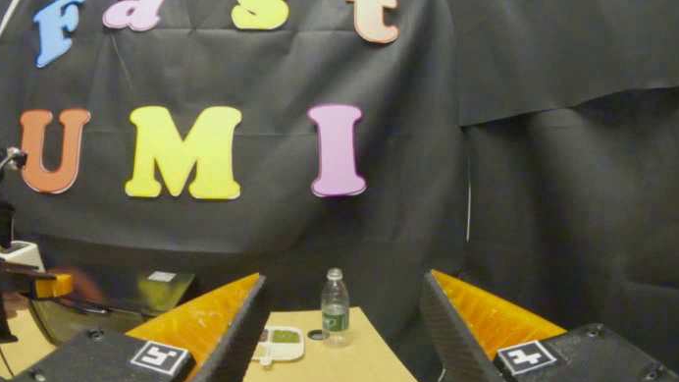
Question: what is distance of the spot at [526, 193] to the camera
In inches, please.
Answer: Roughly 28.9 inches.

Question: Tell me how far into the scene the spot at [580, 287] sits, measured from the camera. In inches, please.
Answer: Roughly 21.1 inches.

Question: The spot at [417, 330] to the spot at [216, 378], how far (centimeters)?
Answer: Roughly 108.7 centimeters.

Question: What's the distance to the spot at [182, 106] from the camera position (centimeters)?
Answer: Roughly 84.0 centimeters.

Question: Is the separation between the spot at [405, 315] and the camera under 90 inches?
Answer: Yes.

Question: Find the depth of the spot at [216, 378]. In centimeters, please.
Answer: Roughly 7.6 centimeters.

